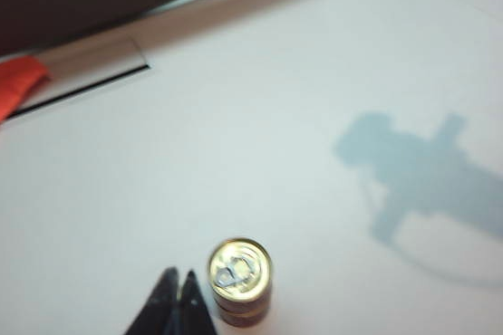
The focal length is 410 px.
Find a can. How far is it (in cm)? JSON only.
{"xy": [240, 263], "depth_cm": 34.6}
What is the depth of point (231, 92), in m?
0.596
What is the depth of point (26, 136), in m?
0.573
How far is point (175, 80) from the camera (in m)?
0.626
